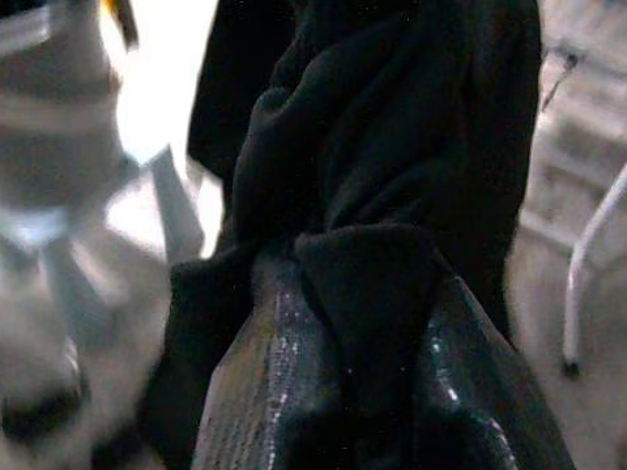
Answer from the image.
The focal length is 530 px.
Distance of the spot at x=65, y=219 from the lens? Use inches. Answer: ~30.5 in
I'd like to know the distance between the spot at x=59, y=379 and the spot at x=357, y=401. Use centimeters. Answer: ~60.3 cm
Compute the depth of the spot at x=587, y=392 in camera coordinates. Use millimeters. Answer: ~923 mm
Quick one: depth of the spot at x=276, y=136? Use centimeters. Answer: ~8.8 cm
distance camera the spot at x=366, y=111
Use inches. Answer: ~3.2 in
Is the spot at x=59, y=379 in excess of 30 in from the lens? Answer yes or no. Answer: no
